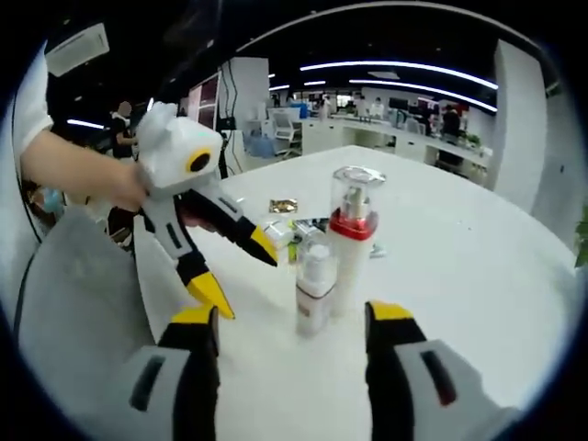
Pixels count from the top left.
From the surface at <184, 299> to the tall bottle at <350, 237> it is 0.2 m.
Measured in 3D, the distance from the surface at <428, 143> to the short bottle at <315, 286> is 2.4 m.
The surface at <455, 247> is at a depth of 0.3 m.
